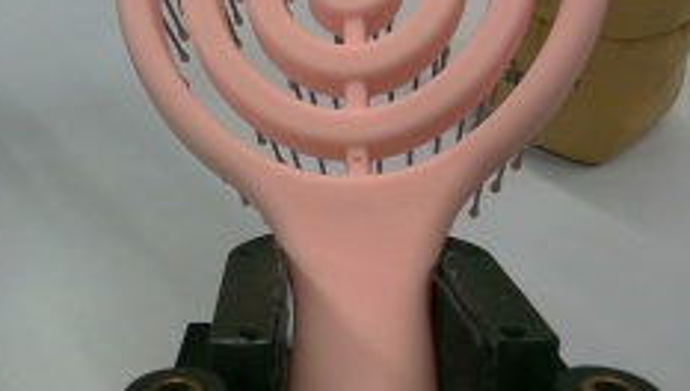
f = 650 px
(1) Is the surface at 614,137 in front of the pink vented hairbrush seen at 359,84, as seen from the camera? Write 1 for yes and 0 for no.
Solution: 0
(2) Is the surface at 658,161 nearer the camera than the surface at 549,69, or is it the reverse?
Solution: The surface at 549,69.
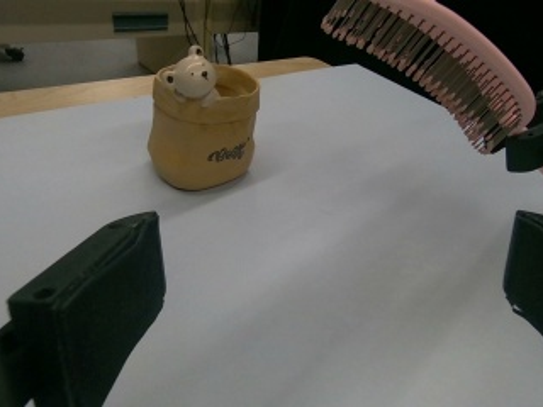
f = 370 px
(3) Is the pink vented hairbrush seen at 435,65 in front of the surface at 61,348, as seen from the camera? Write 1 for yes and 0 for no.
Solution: 0
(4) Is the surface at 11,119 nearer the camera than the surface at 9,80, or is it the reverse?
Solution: The surface at 11,119.
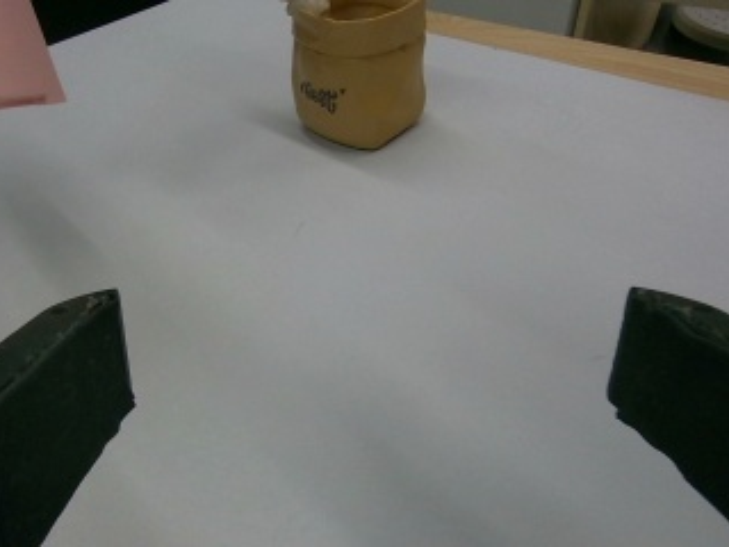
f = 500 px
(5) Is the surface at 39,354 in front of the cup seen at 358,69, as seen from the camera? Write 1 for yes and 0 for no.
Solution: 1
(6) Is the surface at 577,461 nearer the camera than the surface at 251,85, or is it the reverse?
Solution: The surface at 577,461.
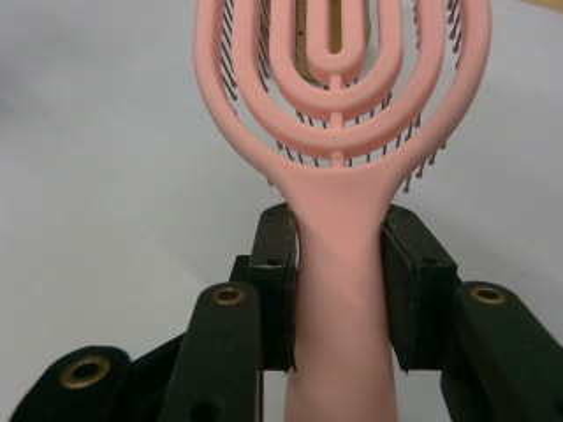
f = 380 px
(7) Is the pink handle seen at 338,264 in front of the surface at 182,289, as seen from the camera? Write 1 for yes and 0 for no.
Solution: 1
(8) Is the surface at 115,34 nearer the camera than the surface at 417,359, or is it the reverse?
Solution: The surface at 417,359.
